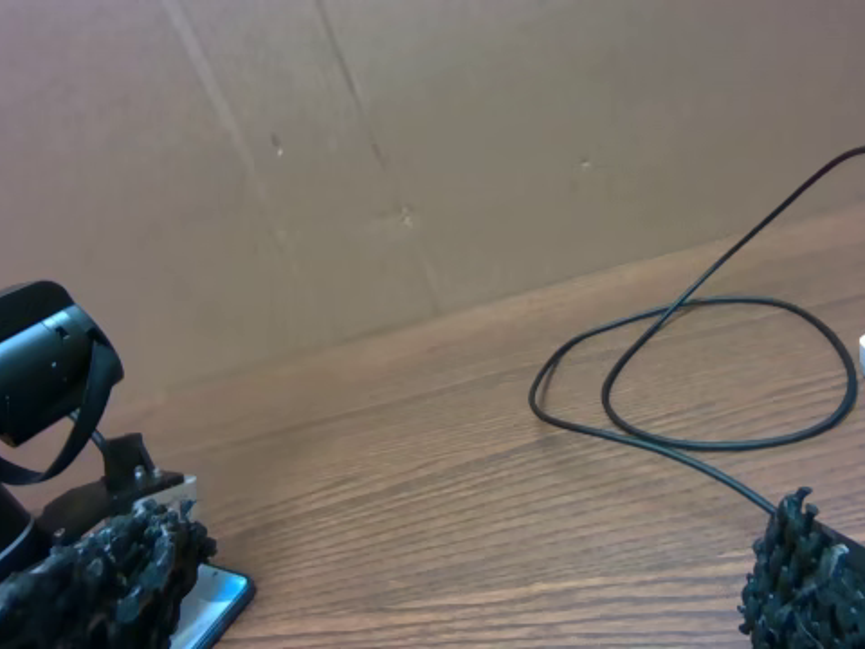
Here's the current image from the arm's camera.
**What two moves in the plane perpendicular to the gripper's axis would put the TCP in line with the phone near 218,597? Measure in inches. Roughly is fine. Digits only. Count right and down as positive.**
(-7, 9)

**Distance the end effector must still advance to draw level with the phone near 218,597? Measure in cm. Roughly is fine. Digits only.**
19

